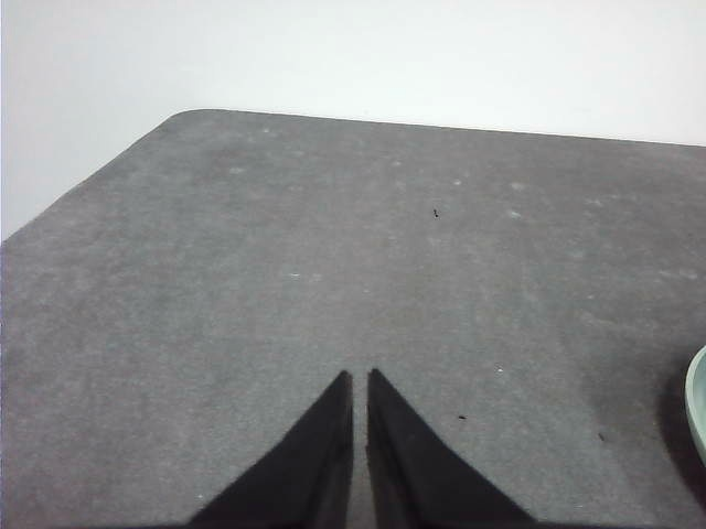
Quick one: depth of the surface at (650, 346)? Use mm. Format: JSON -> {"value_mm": 327}
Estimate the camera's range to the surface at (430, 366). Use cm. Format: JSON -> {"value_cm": 30}
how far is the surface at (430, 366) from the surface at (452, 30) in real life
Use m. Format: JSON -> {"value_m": 0.51}
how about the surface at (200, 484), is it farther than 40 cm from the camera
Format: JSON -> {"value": false}
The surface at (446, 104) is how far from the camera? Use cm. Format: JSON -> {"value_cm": 70}
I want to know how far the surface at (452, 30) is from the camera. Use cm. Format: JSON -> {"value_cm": 65}
